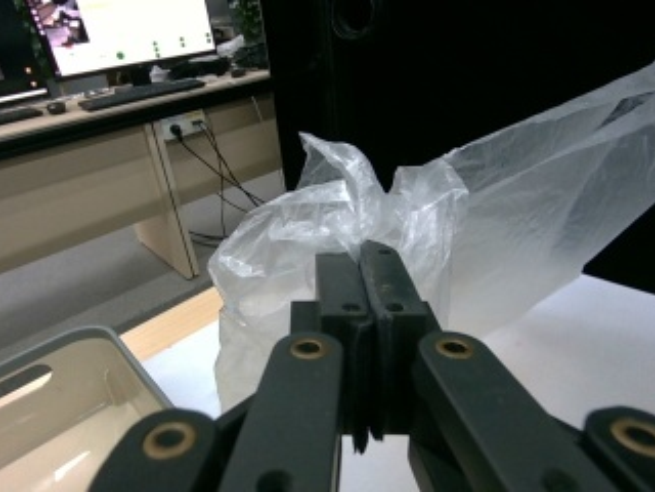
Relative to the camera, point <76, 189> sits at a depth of 5 feet.
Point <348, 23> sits 4 feet from the camera.
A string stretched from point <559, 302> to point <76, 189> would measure 5 feet.
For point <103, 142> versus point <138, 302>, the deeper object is point <138, 302>.
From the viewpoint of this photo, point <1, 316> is 6 feet away.
